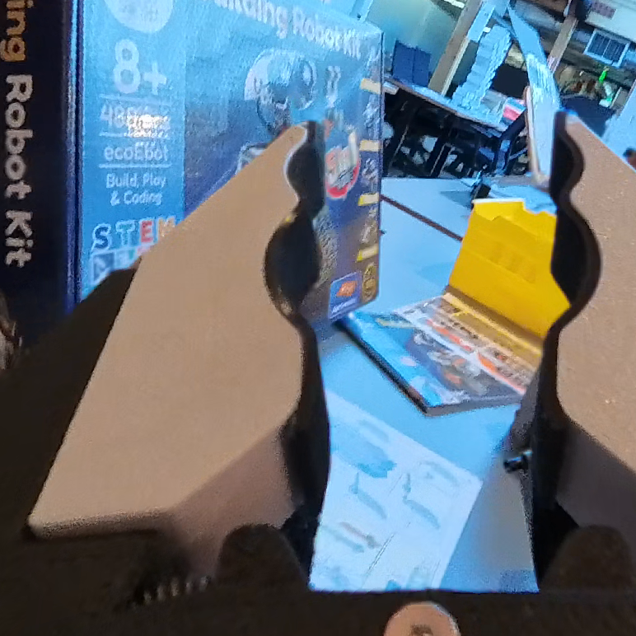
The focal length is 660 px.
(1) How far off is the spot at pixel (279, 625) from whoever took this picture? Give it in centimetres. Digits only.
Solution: 6
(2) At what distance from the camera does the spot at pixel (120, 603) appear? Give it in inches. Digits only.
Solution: 3
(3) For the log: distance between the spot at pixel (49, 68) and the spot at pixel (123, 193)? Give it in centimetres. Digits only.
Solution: 6
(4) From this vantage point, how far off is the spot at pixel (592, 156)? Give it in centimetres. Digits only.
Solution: 11
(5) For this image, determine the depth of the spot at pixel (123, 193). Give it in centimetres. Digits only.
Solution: 29
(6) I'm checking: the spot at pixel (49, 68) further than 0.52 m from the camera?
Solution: No
